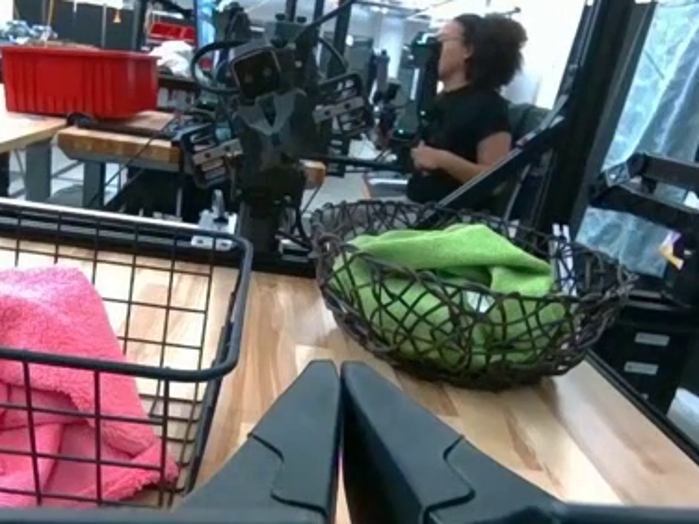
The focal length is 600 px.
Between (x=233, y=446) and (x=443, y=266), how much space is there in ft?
0.857

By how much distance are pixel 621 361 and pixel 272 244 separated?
19.69 inches

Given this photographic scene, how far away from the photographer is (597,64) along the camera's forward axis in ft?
2.457

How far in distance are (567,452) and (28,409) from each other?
15.35 inches

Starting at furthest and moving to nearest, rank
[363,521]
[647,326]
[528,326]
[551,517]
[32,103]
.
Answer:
[32,103]
[647,326]
[528,326]
[363,521]
[551,517]

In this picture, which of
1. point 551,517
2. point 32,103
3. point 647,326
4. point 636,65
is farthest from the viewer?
point 636,65

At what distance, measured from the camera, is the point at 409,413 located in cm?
8.2

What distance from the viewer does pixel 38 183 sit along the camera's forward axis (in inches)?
97.55

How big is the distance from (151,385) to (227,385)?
6.1 cm

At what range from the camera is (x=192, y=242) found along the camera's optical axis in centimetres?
76.4

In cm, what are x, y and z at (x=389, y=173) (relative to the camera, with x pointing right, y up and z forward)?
(13.0, 30.2, 211.5)

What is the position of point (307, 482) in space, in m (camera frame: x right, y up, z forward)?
(-0.005, -0.023, 0.062)

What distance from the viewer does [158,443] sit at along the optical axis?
0.347 meters

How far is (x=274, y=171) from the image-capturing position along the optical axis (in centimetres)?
72.0

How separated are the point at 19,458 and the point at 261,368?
23.2 centimetres

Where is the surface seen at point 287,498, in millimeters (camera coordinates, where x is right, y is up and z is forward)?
(-6, -24, 59)

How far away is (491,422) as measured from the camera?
1.633 feet

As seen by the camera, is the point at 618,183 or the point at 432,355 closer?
the point at 432,355

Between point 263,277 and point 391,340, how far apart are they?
0.823ft

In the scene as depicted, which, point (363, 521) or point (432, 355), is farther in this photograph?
point (432, 355)

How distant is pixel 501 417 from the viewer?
1.664ft

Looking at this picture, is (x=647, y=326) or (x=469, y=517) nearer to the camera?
(x=469, y=517)

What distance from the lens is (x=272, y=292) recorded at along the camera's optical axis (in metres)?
0.696
